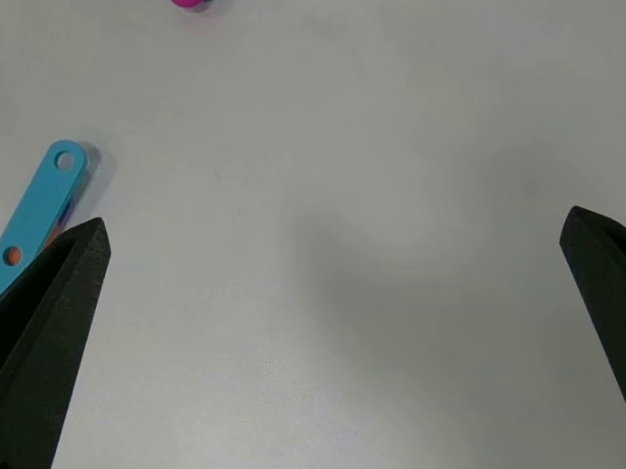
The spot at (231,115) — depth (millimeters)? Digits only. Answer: 279
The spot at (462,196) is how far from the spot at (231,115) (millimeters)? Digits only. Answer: 112
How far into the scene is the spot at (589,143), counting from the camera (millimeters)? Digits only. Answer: 262
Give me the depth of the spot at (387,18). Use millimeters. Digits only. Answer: 282
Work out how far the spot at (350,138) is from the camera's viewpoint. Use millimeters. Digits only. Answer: 272
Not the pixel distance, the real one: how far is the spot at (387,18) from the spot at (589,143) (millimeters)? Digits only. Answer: 107
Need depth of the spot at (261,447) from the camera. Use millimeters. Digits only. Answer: 248
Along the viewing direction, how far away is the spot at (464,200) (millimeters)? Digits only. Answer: 261
